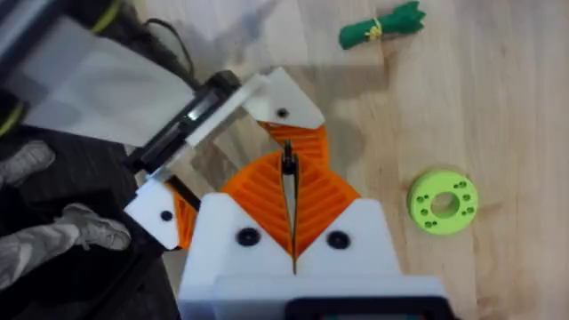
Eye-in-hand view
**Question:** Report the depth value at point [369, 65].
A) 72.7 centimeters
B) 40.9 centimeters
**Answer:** B

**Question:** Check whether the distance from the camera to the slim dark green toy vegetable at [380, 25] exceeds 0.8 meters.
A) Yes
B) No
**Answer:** B

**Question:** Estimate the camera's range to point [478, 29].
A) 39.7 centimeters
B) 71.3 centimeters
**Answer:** A

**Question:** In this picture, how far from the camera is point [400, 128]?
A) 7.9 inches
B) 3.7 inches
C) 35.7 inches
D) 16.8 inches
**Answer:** D

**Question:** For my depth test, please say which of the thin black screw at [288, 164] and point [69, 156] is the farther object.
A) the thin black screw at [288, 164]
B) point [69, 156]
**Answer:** B

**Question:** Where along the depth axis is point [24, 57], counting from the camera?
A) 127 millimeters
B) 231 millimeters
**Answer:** A

